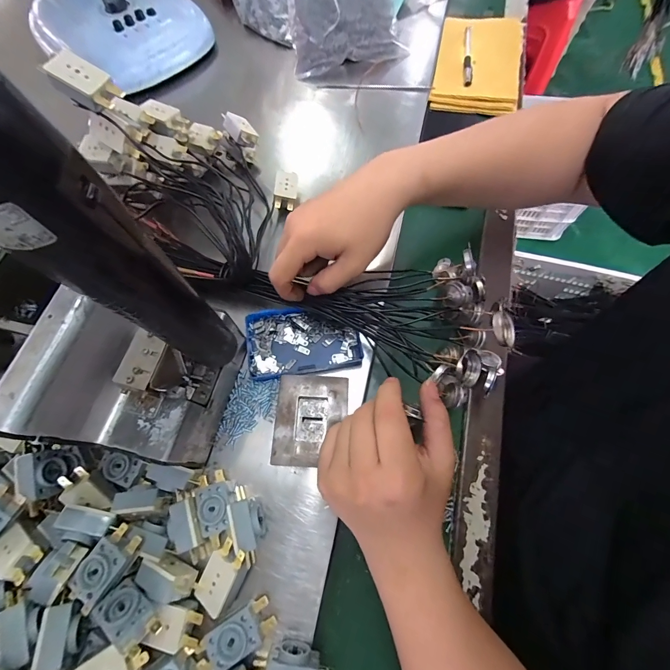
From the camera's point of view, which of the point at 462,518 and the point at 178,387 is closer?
the point at 178,387

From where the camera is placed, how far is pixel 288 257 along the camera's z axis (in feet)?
0.913

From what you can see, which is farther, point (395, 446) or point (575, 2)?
point (575, 2)

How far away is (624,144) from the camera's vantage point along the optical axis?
0.271 metres

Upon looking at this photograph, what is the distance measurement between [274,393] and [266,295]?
10.2cm

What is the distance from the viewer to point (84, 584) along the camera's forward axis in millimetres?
236

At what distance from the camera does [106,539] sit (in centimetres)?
24.9

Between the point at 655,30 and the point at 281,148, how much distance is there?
196.5 centimetres

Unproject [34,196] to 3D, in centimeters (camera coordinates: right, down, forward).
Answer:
(-8.6, -3.9, 9.4)

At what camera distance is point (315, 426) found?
0.980 feet

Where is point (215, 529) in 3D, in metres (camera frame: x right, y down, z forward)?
(-0.098, 0.159, 0.271)

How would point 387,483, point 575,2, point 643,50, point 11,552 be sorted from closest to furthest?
1. point 387,483
2. point 11,552
3. point 575,2
4. point 643,50

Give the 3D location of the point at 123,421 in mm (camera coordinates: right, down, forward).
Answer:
(-156, 64, 243)

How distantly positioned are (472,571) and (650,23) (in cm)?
239.9

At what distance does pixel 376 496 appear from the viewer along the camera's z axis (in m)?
0.197

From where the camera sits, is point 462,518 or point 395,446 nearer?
point 395,446

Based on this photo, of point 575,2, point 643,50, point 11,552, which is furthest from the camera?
point 643,50

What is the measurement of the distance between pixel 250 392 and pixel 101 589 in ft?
0.580

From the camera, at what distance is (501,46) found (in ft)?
1.932

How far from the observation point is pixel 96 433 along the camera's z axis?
0.797 feet

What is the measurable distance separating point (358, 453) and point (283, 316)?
18.1 centimetres

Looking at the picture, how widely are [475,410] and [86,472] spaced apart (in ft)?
1.178

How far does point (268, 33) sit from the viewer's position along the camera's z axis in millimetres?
545
